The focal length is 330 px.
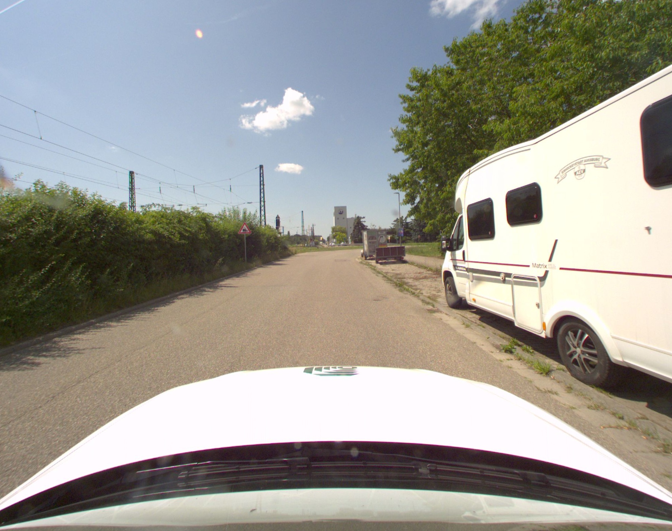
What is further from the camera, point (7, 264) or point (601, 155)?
point (7, 264)

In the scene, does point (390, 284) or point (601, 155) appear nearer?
point (601, 155)

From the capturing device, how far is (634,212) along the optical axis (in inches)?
107

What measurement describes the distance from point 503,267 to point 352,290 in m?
5.78

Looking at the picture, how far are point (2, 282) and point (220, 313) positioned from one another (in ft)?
12.4

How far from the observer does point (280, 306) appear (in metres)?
7.79

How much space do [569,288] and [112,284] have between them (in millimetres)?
8444

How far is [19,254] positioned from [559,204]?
27.6 ft

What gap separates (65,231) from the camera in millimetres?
6900

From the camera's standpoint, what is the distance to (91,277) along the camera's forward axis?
7796 mm

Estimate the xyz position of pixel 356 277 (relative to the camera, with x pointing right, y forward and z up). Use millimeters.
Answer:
(871, 14293, -472)

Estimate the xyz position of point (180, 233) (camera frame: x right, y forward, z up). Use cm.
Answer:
(-561, 1157, 117)

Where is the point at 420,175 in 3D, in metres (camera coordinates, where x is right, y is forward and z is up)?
(3.02, 11.81, 3.24)

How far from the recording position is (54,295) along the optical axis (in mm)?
5984

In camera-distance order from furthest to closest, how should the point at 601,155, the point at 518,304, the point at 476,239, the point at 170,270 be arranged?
the point at 170,270 → the point at 476,239 → the point at 518,304 → the point at 601,155

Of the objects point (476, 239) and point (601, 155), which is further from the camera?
point (476, 239)

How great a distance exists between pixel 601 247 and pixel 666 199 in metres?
0.71

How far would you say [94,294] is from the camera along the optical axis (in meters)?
6.93

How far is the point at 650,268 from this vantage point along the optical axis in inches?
104

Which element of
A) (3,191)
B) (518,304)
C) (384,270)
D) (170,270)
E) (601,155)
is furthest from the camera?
(384,270)

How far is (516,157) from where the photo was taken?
14.0 ft

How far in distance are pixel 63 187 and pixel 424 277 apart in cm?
1174

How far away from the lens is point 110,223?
8.17 m
